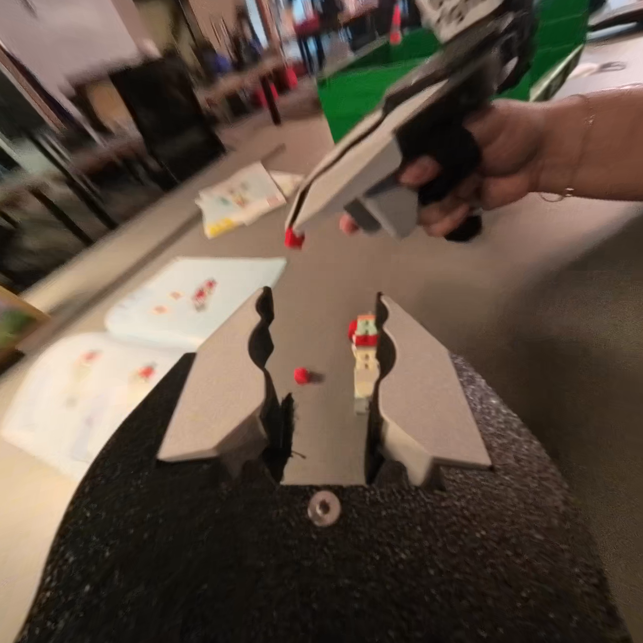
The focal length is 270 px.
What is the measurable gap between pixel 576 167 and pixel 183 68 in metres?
2.244

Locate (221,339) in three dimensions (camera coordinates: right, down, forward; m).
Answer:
(-0.036, 0.007, 0.098)

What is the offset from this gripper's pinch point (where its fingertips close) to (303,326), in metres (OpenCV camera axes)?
(-0.016, 0.020, 0.082)

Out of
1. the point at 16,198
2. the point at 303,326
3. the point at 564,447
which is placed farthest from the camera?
the point at 16,198

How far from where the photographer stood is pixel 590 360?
6.30 inches

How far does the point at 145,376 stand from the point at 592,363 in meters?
0.302

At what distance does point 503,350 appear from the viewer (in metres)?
0.177

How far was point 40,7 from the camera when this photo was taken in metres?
4.213

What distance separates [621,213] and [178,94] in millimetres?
2254

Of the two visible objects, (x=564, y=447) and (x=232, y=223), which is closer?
(x=564, y=447)

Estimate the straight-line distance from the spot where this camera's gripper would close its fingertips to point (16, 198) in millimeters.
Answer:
2265

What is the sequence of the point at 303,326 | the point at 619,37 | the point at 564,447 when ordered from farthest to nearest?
the point at 619,37 → the point at 303,326 → the point at 564,447

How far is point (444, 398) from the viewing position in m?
0.076

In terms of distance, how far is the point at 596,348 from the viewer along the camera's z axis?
163mm

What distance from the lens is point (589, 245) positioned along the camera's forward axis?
211 mm

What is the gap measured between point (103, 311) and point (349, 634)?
0.406m

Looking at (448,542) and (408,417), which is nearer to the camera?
(448,542)

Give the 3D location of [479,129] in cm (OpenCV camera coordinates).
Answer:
(8.7, -10.5, 14.8)

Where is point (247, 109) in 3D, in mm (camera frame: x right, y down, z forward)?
(-1290, -3690, 4693)

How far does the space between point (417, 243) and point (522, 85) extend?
192 mm

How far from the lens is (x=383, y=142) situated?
128 millimetres

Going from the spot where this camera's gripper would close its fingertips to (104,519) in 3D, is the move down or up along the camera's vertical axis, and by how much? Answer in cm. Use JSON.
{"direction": "down", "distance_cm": 5.3}

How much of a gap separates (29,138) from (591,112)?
2.188 meters

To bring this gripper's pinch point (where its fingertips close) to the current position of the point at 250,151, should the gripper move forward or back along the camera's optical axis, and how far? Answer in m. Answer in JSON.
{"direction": "forward", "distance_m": 0.464}

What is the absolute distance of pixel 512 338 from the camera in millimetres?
181

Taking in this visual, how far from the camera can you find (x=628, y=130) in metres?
0.166

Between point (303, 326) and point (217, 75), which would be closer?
point (303, 326)
